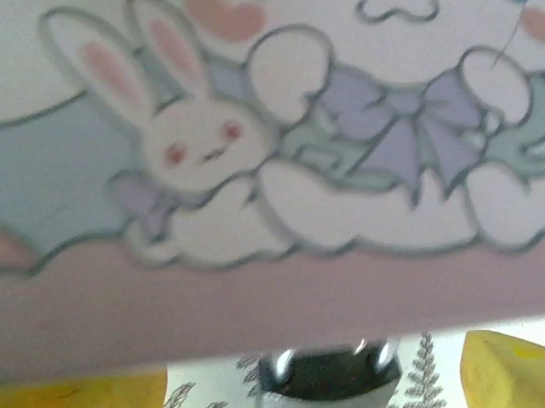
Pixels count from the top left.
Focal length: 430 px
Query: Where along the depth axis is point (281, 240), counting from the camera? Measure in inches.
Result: Roughly 1.9 in
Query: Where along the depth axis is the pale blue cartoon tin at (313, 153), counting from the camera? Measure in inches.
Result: Roughly 2.0 in
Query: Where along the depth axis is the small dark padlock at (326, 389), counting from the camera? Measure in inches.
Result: Roughly 3.6 in
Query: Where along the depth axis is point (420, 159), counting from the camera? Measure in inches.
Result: Roughly 2.0 in
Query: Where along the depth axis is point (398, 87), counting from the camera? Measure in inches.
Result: Roughly 2.0 in
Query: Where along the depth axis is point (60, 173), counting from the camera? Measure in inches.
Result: Roughly 1.9 in
